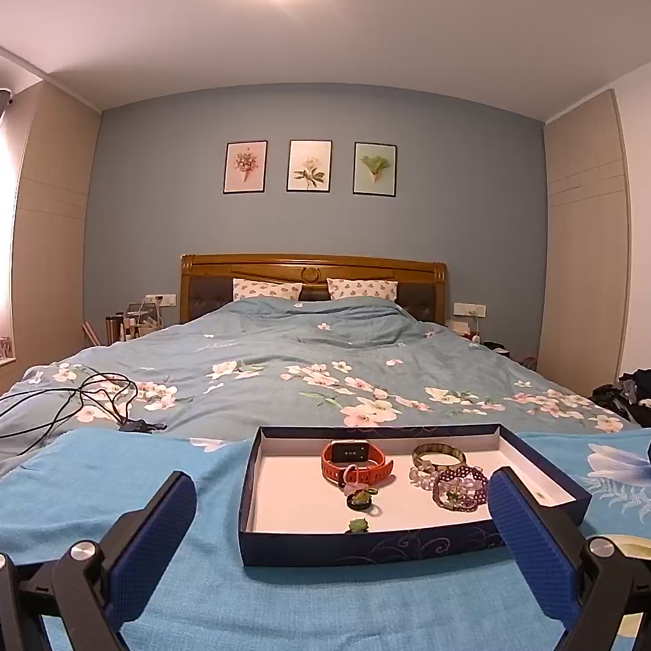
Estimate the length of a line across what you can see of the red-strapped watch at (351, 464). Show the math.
True size ≈ 7.1 cm
Edges: (321, 464), (392, 464)
Size in the image = 392 - 321 = 71 px
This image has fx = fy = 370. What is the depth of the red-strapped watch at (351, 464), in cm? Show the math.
Distance = focal length × true size / size in the image = 370 × 7.1 / 71 = 37.0 cm
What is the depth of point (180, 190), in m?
2.212
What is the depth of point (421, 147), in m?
2.202
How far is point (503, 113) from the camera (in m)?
2.126
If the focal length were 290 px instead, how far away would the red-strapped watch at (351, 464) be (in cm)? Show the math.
Distance = focal length × true size / size in the image = 290 × 7.1 / 71 = 29.0 cm
